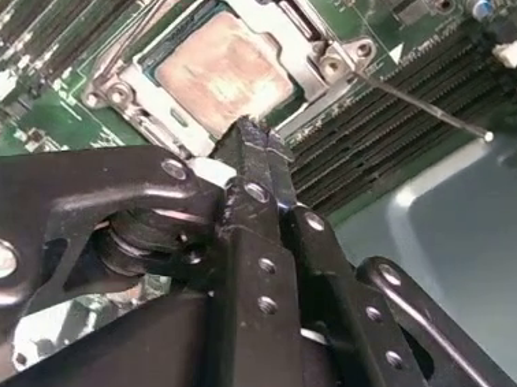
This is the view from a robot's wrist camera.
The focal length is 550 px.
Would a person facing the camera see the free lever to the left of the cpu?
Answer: Yes.
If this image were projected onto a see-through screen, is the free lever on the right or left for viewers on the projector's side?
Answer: Right.
